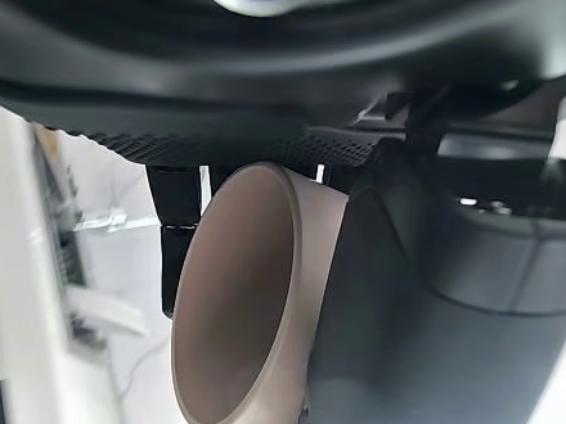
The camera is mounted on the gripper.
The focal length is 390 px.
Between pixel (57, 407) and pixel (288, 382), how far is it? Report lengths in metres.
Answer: 0.331 m.
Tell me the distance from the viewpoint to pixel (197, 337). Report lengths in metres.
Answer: 0.128 m.
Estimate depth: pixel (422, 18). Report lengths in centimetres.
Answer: 4.9 cm.
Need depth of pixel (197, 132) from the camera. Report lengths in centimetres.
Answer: 7.2 cm.
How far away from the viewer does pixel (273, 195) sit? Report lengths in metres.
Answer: 0.117 m.
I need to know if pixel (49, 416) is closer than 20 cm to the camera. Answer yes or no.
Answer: No.
